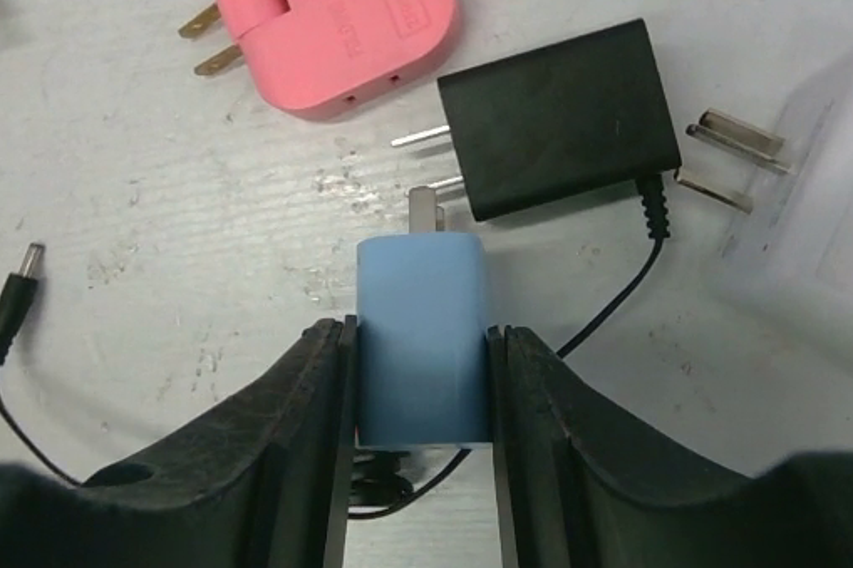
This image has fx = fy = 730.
Compared with the jaws, the pink adapter seen at x=336, y=7 is off to the left.
The pink adapter seen at x=336, y=7 lies ahead of the gripper tips, along the gripper axis, by 7.9 cm.
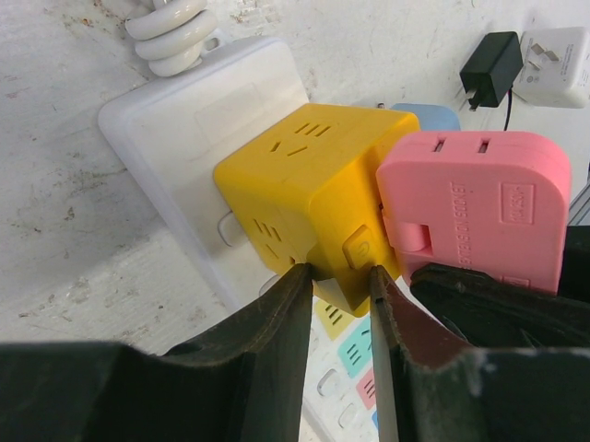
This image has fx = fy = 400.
Compared with the jaws, the pink plug block seen at x=476, y=186 is off to the right.
The yellow cube adapter seen at x=296, y=180 lies ahead of the gripper tips, along the gripper axis, by 1.0 cm.
